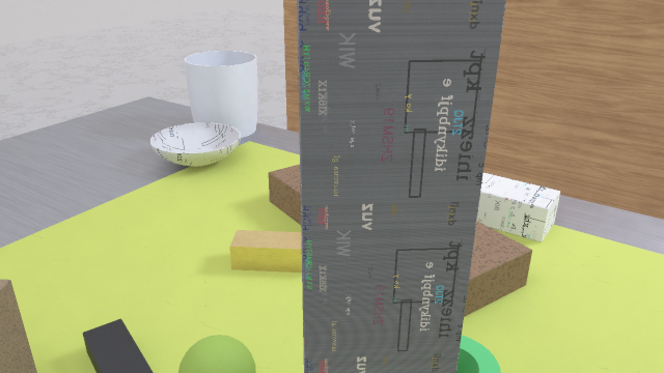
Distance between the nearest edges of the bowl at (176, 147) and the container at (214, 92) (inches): 0.6
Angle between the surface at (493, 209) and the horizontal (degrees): 90
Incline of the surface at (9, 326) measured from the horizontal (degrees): 90
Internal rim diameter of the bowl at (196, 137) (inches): 3.5
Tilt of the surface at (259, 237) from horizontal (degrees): 0
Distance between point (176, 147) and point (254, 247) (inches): 9.9
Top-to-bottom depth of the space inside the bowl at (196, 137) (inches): 0.8
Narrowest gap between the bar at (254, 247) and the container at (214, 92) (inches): 9.9
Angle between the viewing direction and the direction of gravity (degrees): 65
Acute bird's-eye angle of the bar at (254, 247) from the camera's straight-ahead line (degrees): 86
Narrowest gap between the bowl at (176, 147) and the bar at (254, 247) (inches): 5.9
